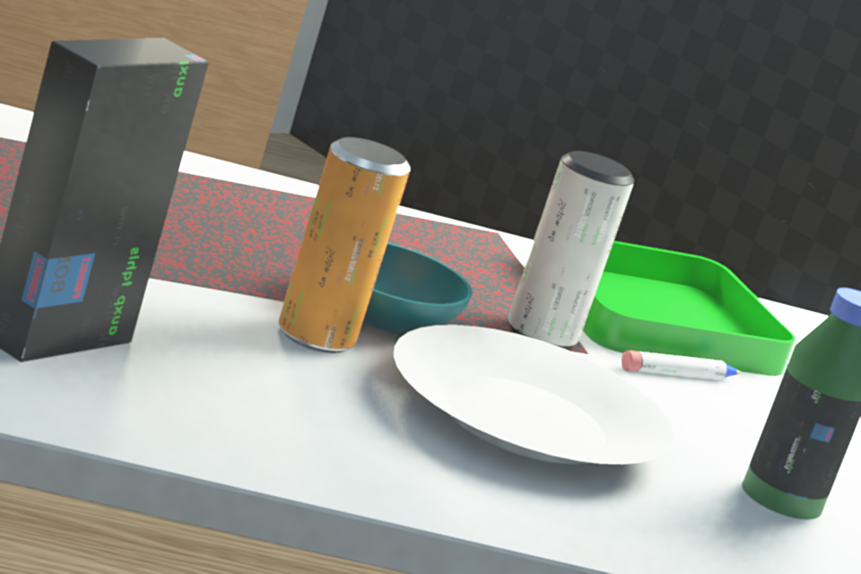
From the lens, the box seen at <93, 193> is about 4.4ft away.
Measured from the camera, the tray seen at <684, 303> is 5.9ft away.
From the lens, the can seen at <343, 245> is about 4.8ft away.
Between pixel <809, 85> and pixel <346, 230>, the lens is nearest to pixel <346, 230>.
